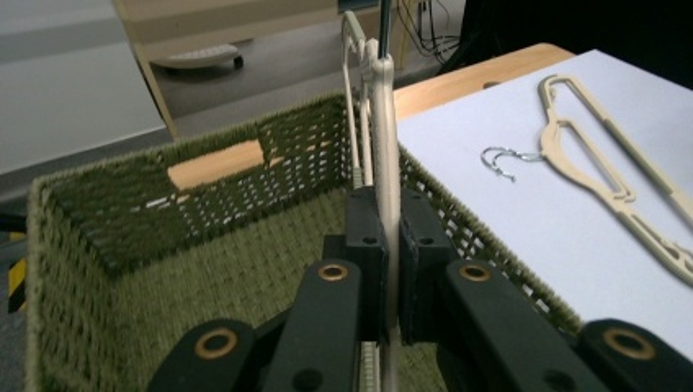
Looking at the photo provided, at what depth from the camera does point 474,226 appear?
0.766 ft

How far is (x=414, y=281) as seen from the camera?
7.9 cm

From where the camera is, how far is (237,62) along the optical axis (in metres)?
1.801

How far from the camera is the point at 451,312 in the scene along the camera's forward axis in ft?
0.221

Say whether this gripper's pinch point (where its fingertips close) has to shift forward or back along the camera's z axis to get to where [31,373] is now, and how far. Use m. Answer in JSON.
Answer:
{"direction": "forward", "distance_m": 0.053}

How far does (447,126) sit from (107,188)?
414mm

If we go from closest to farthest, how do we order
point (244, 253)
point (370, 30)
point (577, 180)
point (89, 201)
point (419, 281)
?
point (419, 281) → point (89, 201) → point (244, 253) → point (577, 180) → point (370, 30)

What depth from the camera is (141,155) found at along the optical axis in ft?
0.897

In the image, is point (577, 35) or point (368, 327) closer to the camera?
point (368, 327)

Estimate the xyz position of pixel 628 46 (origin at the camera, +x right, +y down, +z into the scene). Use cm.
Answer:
(77.5, -40.8, 96.0)

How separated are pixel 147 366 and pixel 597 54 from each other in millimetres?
857

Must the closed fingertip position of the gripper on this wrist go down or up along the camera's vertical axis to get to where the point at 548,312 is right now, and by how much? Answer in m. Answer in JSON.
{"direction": "down", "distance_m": 0.061}

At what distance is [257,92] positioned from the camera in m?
1.646

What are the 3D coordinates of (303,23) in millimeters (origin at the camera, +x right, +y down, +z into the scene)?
(-171, -702, 1440)

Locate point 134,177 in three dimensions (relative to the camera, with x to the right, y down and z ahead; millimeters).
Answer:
(-168, -14, 280)

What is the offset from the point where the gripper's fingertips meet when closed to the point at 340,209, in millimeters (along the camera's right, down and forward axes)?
(-15, 9, 274)

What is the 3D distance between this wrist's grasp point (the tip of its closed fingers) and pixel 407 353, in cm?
21.6

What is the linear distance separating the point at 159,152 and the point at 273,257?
138mm

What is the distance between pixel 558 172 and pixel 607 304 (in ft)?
0.592

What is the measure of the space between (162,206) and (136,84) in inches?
44.74

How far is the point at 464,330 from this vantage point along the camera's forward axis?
0.061 meters

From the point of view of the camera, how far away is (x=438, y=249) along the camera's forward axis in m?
0.078

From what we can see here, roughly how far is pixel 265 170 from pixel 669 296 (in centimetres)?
39.9

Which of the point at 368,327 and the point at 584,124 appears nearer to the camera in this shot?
the point at 368,327

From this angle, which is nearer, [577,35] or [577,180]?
[577,180]

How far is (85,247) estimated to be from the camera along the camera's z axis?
11.18 inches

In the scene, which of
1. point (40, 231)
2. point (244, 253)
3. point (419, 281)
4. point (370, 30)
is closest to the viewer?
point (419, 281)
